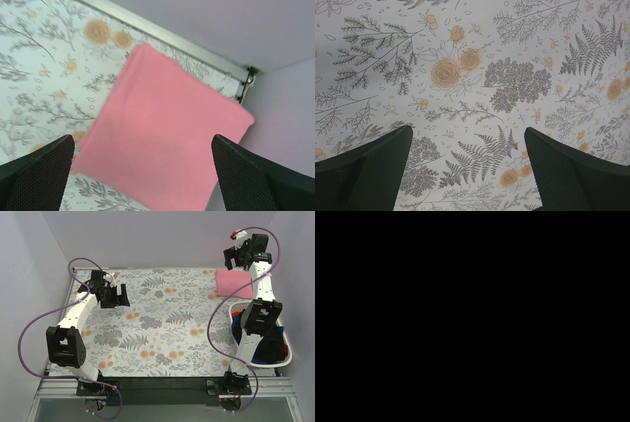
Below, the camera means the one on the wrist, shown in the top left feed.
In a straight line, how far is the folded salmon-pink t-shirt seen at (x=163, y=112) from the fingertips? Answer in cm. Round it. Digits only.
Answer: 24
